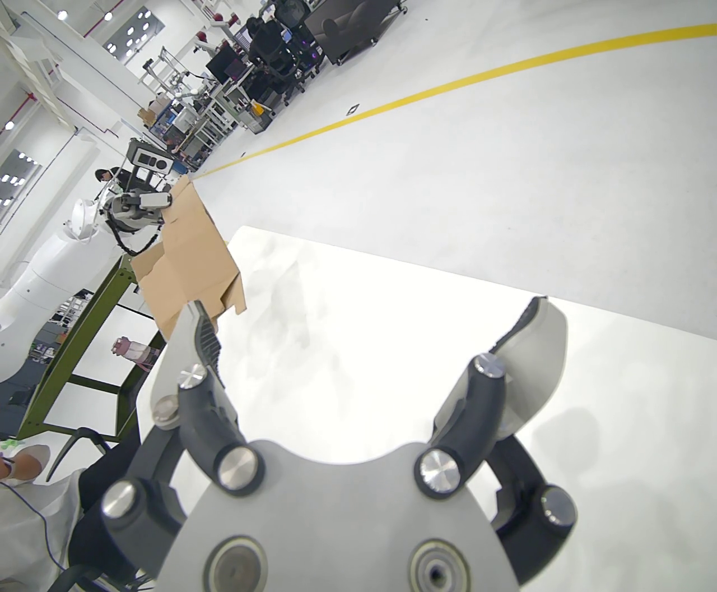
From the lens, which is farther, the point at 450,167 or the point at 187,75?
the point at 187,75

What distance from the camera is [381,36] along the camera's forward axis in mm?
2817

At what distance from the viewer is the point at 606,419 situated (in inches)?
6.75

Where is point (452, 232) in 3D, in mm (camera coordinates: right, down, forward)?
(407, -198, 1110)

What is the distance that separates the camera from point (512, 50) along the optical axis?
145.8 cm

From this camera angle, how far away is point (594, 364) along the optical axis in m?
0.190

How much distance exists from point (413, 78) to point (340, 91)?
1013 millimetres

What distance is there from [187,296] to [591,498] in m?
0.455

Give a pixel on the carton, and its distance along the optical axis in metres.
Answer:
(187, 264), 0.365 metres

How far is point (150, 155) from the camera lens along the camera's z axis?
44.3cm

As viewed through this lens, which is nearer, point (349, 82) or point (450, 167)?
point (450, 167)

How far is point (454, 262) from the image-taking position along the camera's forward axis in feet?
3.410

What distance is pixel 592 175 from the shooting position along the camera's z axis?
86.1 centimetres

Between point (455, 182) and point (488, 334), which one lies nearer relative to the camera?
point (488, 334)

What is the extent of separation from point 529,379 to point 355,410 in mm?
262

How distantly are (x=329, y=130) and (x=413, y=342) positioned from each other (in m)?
2.559

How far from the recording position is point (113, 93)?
4.007 metres

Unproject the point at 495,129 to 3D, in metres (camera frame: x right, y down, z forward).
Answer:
(0.675, -0.716, 1.244)
